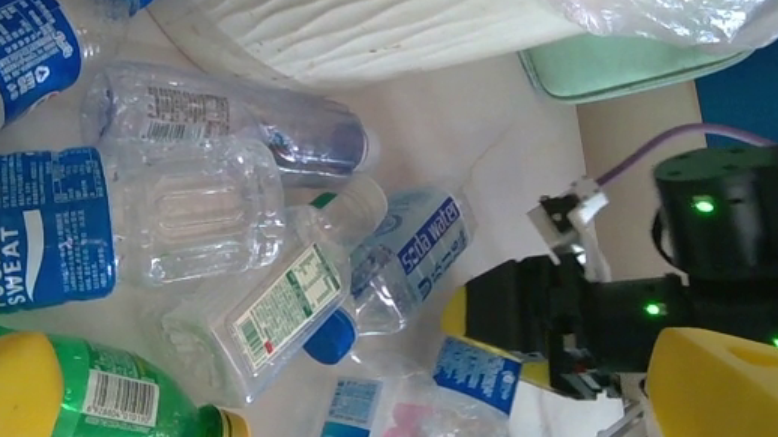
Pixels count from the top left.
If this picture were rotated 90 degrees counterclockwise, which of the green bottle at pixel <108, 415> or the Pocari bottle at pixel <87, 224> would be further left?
The Pocari bottle.
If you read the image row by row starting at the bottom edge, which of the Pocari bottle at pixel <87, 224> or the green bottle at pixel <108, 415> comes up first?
The green bottle.
